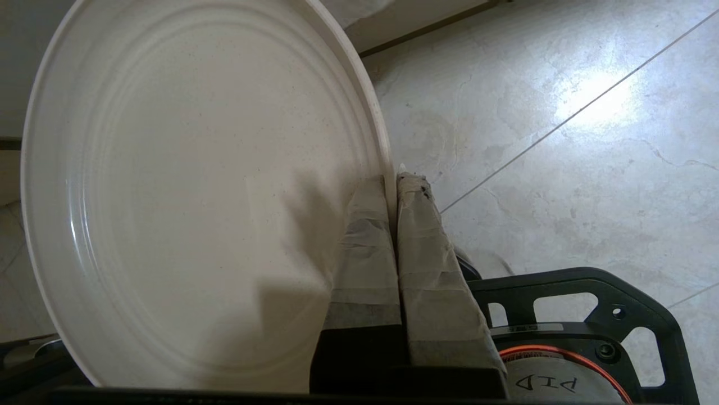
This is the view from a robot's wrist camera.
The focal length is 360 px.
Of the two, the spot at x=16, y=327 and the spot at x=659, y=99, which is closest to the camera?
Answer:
The spot at x=659, y=99
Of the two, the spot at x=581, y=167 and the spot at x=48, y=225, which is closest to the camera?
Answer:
The spot at x=48, y=225
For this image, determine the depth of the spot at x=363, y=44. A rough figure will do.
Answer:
61 cm
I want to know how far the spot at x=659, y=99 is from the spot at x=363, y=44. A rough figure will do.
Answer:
47 cm
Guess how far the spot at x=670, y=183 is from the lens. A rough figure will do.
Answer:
55 cm
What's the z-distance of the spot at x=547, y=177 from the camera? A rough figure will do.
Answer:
61 cm
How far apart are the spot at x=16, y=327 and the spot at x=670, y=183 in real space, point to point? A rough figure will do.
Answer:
175 cm
